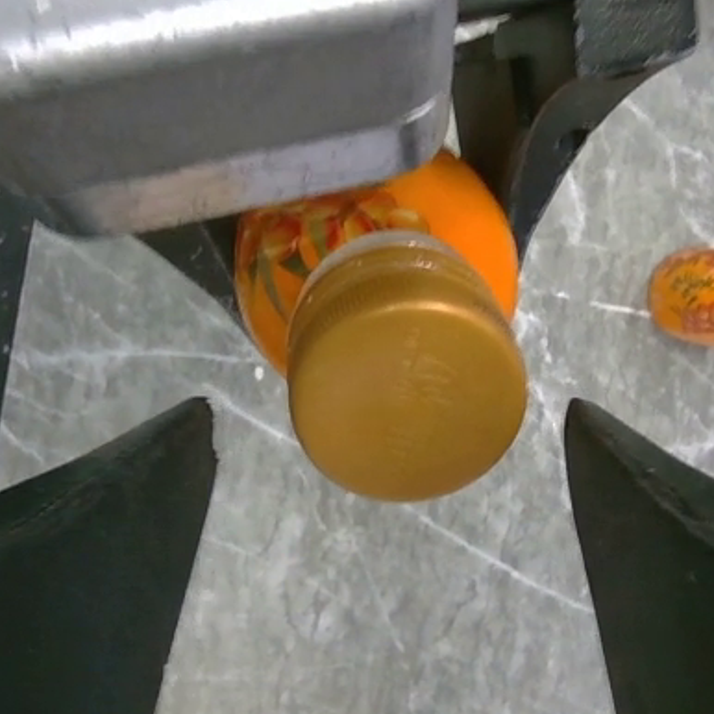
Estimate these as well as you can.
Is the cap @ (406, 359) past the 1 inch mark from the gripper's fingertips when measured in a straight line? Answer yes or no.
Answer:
yes
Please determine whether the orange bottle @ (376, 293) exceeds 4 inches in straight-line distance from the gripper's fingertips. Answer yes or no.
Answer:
no
